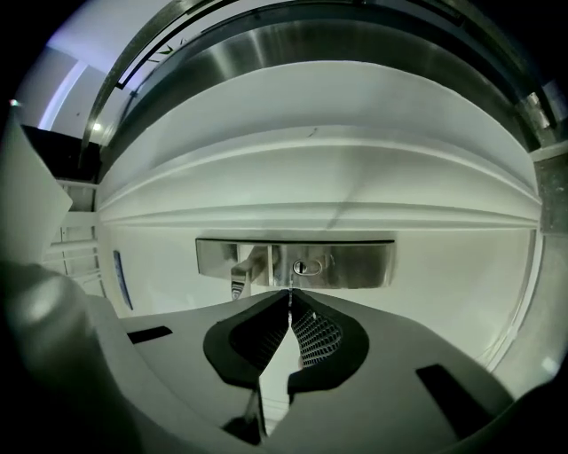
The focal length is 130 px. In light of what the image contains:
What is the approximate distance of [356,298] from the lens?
17.3 centimetres

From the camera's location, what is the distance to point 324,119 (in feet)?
0.48

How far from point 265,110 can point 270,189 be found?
0.422ft

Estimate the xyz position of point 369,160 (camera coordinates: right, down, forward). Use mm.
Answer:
(93, -72, 128)

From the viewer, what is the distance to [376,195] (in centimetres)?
13.7

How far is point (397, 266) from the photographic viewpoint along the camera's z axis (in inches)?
6.19

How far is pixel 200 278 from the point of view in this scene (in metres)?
0.23

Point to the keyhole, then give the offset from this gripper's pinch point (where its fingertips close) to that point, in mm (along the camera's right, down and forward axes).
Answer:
[307,265], offset (36, 3, 74)

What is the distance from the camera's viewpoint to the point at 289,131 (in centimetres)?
13.4

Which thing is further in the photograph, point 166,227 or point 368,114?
point 166,227

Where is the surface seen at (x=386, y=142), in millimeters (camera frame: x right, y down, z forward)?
(114, -95, 117)

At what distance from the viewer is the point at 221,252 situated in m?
0.21

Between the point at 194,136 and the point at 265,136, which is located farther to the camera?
the point at 194,136

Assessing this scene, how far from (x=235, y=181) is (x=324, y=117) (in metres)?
0.15

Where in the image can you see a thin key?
[289,297]

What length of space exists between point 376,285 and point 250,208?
8.21 inches

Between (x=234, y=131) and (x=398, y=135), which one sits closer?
(x=398, y=135)

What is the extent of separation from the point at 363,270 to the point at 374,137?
0.17 meters

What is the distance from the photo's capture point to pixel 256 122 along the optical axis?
0.544 feet
